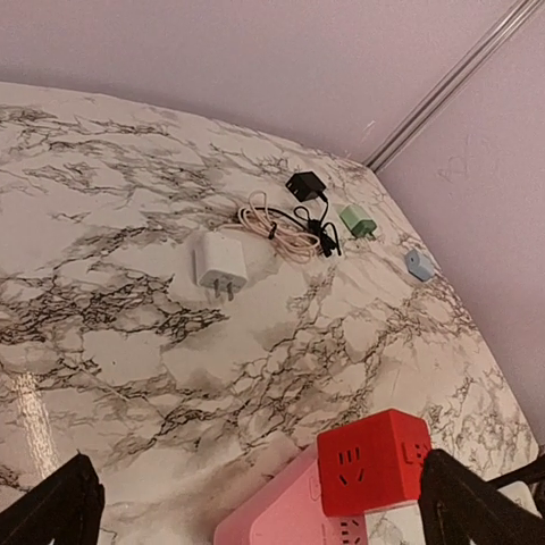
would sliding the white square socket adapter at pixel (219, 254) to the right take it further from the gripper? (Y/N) N
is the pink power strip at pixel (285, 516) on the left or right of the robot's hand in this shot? right
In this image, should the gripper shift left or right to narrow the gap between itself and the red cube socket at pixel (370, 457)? right
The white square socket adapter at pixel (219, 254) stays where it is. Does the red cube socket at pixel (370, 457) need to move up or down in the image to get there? up
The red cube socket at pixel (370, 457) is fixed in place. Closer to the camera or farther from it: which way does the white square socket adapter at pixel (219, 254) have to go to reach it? closer
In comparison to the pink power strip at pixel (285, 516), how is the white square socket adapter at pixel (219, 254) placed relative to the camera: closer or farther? farther
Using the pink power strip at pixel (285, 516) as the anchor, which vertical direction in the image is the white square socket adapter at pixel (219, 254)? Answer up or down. up
